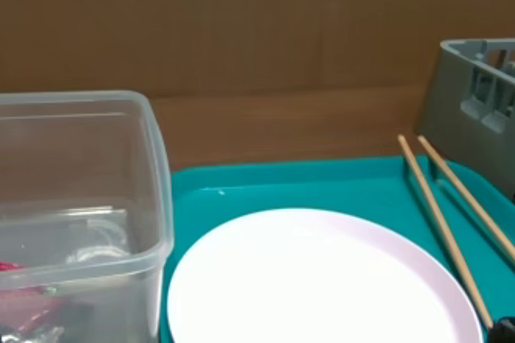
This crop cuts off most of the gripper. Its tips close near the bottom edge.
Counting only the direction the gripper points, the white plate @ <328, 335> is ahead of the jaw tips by 15.7 centimetres.
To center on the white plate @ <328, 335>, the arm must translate right.
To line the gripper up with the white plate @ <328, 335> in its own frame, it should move 5.1 centimetres right and 16.0 centimetres down.
